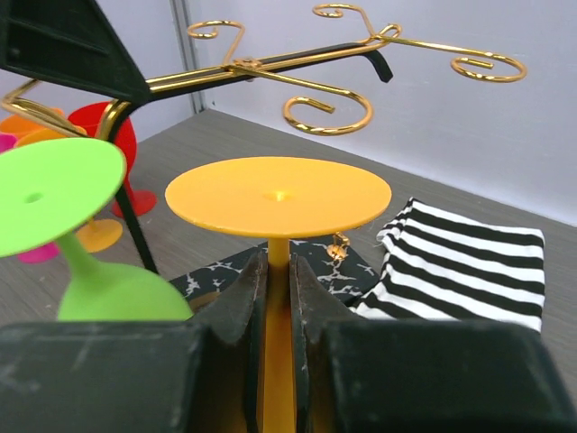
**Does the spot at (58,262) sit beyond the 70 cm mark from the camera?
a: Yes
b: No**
b

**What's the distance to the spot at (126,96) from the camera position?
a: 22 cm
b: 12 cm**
a

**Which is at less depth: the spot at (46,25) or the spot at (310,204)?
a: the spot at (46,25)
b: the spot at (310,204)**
b

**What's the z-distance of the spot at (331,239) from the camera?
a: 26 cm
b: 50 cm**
b

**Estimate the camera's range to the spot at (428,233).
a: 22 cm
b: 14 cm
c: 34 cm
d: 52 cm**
d

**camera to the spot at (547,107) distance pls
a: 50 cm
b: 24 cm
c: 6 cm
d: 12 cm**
a

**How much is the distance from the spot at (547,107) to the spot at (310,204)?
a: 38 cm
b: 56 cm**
b

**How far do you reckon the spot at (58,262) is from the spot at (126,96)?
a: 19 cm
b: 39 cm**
b

